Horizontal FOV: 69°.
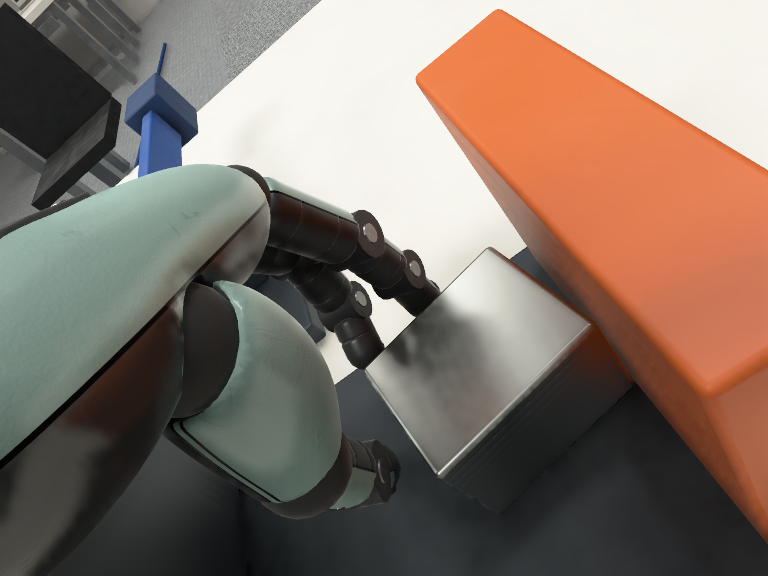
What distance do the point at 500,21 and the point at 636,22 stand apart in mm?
216

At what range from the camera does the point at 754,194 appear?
8.3 centimetres

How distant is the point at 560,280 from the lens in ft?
0.561

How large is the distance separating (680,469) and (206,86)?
11.905ft

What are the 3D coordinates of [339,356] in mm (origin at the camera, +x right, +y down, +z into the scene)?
(-24, 38, 309)

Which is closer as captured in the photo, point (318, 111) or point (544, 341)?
point (544, 341)

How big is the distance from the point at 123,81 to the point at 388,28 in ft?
16.500

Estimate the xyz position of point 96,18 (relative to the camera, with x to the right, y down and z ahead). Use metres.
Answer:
(-2.324, -2.178, 4.551)

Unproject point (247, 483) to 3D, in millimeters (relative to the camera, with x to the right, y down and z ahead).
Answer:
(-25, 36, 104)

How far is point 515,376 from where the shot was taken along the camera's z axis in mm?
154

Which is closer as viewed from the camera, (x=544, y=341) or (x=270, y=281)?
(x=544, y=341)

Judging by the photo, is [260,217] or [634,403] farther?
[634,403]

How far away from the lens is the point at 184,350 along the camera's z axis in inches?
3.28

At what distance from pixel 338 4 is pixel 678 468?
579mm

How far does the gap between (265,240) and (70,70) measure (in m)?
2.545

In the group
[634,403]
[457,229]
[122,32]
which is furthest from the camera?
[122,32]

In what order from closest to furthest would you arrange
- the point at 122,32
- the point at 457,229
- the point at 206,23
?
the point at 457,229 < the point at 206,23 < the point at 122,32

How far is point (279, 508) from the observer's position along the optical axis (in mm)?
117

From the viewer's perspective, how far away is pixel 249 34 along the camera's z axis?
3417 mm

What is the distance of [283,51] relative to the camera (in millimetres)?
616

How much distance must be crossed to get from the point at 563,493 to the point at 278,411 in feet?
0.366

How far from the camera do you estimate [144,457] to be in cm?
7.3

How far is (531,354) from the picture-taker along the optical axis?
0.507 ft
